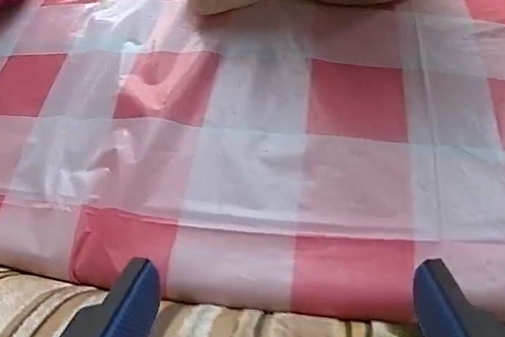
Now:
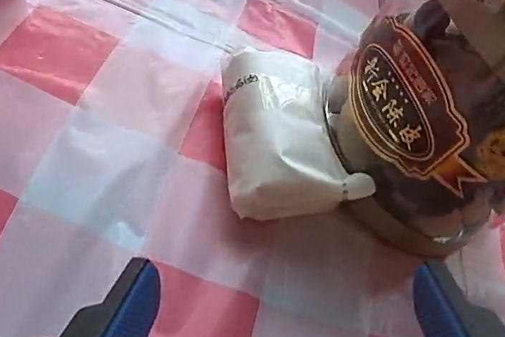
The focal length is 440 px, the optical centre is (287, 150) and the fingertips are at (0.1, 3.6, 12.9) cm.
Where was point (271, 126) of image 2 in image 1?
out of view
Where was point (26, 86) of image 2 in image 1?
[65, 6]
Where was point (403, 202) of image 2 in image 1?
out of view
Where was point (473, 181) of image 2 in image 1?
out of view
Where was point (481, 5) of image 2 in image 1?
out of view
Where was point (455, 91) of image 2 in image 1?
out of view
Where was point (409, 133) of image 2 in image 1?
out of view
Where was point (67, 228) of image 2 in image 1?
[96, 54]
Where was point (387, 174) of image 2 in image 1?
out of view
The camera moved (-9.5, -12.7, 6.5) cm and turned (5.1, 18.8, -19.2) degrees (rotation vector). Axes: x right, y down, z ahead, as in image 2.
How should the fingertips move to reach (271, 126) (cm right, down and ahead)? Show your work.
In image 1: out of view, so can't triangulate
Estimated depth: about 19.5 cm
Right of the camera = (x - centre x) * depth / focal length = (271 - 287) * 19.5 / 440 = -0.7 cm
Down from the camera = (y - centre y) * depth / focal length = (126 - 150) * 19.5 / 440 = -1.1 cm
Offset = (right, down, depth) - fingertips = (-0.7, -1.1, 19.5) - (0.1, 3.6, 12.9) = (-0.8, -4.7, 6.6) cm
Between the fingers? no
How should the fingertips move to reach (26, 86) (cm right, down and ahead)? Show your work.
In image 1: (65, 6)
Lens distortion: too large to triangulate
Estimated depth: about 18.5 cm
Right of the camera: about -12.7 cm
Down from the camera: about -3.1 cm
Offset = (right, down, depth) - fingertips = (-12.7, -3.1, 18.5) - (0.1, 3.6, 12.9) = (-12.8, -6.7, 5.6) cm
Between the fingers? no
